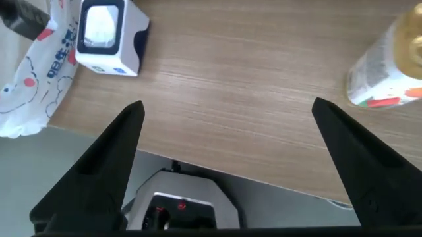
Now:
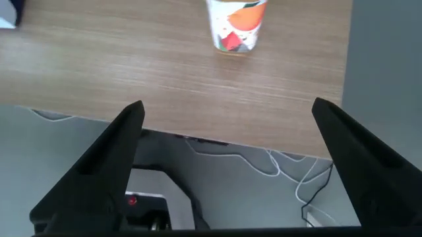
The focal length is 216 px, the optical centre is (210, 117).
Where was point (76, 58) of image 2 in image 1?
[192, 106]
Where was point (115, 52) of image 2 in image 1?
[232, 101]
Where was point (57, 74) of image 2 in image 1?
[173, 121]
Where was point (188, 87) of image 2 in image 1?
[315, 143]
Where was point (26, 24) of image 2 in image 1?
[144, 71]
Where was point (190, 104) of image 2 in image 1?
[318, 162]
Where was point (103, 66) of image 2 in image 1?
[219, 115]
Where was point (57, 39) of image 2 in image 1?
[173, 86]
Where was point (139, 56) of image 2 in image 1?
[258, 107]
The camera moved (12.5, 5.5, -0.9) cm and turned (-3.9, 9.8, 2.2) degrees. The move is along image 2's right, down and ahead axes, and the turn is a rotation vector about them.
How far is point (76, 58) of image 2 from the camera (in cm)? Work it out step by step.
Match in image 1: (192, 106)
Lens distortion: small
Corrected for the turn = (192, 106) rotated by (3.9, -9.8, -2.2) degrees = (153, 92)
Shift in x = 153 - 76 = 77 px
Pixels from centre = 153 - 210 = -57 px
Depth = (focal length × move right - pixels from centre × move ahead) / shift = (216 × 12.5 - (-57) × (-0.9)) / 77 = (2700 - 51.3) / 77 = 2648.7 / 77 = 34.4 cm
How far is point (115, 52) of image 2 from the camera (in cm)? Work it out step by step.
Match in image 1: (232, 101)
Lens distortion: small
Corrected for the turn = (232, 101) rotated by (3.9, -9.8, -2.2) degrees = (194, 86)
Shift in x = 194 - 115 = 79 px
Pixels from centre = 194 - 210 = -16 px
Depth = (focal length × move right - pixels from centre × move ahead) / shift = (216 × 12.5 - (-16) × (-0.9)) / 79 = (2700 - 14.4) / 79 = 2685.6 / 79 = 34.0 cm
